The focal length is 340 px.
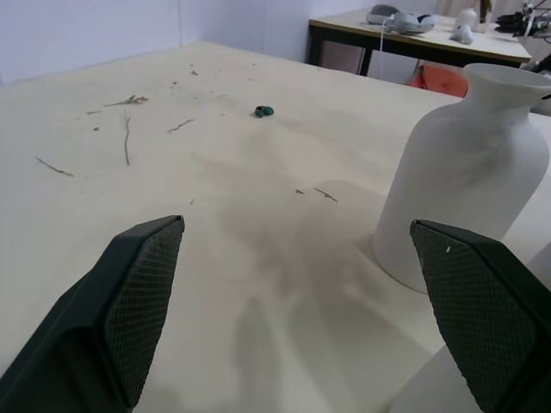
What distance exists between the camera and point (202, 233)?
10.61 inches

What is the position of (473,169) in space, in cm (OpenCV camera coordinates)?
(10.7, -2.0, 18.3)

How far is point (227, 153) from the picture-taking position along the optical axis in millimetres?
379

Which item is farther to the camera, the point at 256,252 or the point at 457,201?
the point at 256,252

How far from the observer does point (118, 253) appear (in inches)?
2.84

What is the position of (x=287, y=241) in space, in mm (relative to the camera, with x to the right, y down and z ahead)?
(10, 27, 271)

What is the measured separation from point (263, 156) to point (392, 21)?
982 mm

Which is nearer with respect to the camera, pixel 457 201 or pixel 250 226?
pixel 457 201

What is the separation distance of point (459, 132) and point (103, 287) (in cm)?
18.5

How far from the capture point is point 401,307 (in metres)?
0.224

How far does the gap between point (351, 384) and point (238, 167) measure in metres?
0.238

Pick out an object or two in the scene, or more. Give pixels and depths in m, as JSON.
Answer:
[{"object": "small green scrap", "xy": [264, 110], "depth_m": 0.473}]

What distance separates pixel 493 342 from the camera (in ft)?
0.221

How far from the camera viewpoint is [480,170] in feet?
0.595

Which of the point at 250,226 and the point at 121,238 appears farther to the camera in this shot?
the point at 250,226

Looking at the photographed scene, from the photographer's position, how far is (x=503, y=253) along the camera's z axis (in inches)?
2.92

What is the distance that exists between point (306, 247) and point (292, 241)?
0.042ft

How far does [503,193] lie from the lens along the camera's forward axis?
181 millimetres
